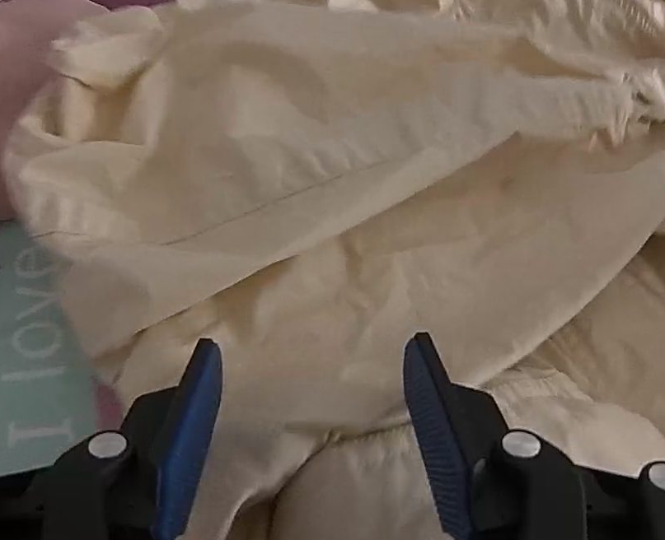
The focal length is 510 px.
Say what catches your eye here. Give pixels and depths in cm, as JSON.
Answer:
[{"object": "large cream jacket", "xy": [348, 151], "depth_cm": 17.9}]

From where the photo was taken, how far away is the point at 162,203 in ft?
0.551

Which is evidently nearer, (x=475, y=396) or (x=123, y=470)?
(x=123, y=470)

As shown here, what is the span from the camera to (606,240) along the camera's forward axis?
193 mm

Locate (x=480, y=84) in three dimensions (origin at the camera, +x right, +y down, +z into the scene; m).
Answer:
(0.067, -0.081, 0.208)

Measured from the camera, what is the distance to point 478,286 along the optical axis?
0.175 metres

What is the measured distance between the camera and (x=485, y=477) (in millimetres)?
76

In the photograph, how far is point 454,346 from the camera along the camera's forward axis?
0.515 ft

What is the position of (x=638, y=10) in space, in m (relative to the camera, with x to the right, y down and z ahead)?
(0.251, -0.201, 0.317)

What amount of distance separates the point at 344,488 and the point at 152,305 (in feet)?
0.255

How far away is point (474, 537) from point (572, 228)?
0.528ft

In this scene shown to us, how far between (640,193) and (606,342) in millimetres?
76

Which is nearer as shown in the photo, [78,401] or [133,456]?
[133,456]

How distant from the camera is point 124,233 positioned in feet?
0.526

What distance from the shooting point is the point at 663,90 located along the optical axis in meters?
0.266

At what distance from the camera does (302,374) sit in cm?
14.3

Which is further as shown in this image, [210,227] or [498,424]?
[210,227]

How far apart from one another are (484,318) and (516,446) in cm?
9.2
